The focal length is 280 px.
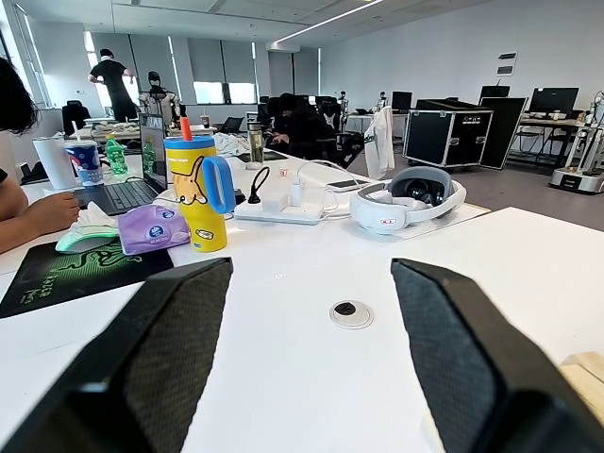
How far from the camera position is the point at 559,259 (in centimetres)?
50.5

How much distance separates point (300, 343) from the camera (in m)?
0.34

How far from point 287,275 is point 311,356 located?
0.582 ft

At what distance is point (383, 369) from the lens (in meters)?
0.31

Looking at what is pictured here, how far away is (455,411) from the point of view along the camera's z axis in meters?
0.06

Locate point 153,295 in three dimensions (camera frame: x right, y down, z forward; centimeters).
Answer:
(-3.6, 1.1, 6.6)

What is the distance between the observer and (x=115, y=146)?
1113 mm

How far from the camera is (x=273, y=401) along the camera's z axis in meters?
0.28

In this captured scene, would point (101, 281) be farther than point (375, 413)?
Yes

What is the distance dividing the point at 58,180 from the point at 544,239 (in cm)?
136.6

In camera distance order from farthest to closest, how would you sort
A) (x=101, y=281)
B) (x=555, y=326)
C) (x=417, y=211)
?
(x=417, y=211) → (x=101, y=281) → (x=555, y=326)

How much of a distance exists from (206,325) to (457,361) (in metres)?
0.06

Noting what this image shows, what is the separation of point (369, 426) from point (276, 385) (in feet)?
0.31

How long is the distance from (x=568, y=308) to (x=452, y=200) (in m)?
0.30

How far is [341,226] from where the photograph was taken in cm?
67.5

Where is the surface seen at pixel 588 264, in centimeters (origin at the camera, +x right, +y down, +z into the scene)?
(48.0, 3.0, 48.6)

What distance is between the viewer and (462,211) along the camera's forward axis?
71.6cm

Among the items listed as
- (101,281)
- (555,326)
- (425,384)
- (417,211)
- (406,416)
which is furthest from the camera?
(417,211)

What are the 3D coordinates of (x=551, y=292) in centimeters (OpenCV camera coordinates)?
(35.9, 6.6, 42.2)

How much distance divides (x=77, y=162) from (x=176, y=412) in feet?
3.86

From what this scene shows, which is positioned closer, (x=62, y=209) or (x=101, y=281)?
(x=101, y=281)

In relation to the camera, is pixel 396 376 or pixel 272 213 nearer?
pixel 396 376

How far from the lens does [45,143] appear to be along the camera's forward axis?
2.927 ft
